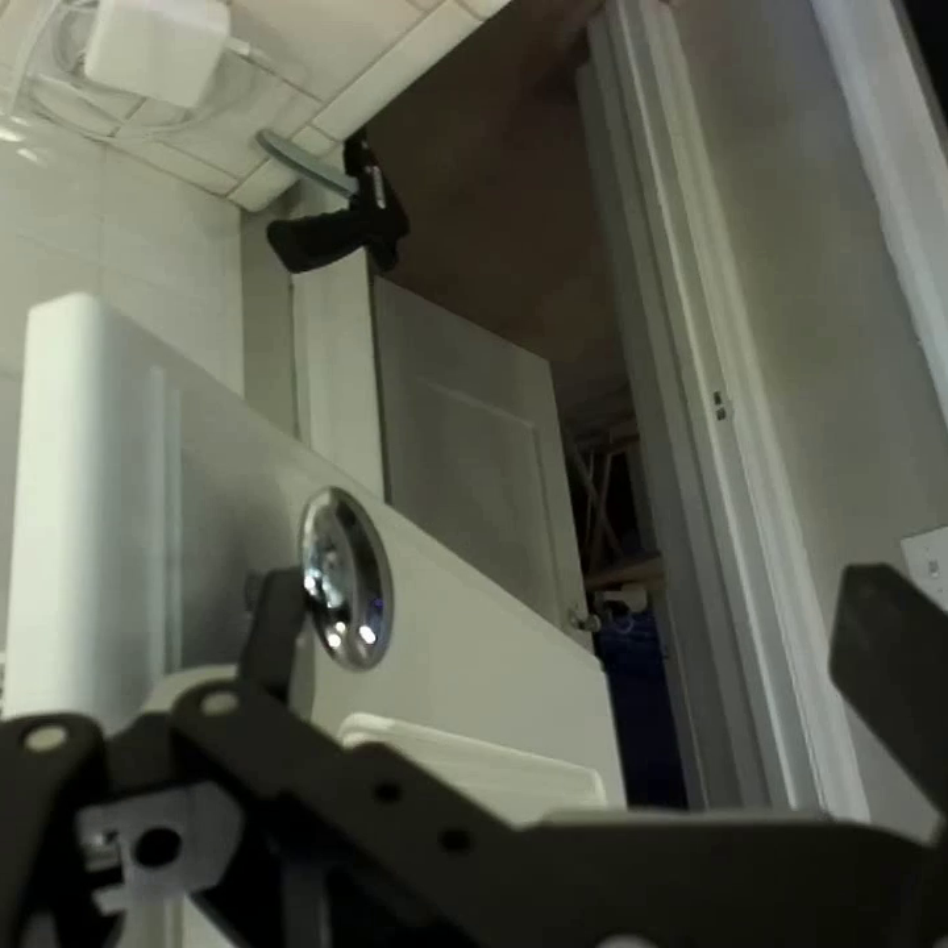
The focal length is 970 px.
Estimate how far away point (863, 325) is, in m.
1.44
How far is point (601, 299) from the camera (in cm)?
277.1
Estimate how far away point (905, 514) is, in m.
1.34
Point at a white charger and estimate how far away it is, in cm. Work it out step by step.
Location: (158, 44)
Edge pixels: (84, 54), (220, 54)
Apparent size = 220 - 84 = 136 px
Actual size ≈ 8.8 cm
Depth = focal length · actual size / apparent size = 970 · 8.8 / 136 = 62.8 cm
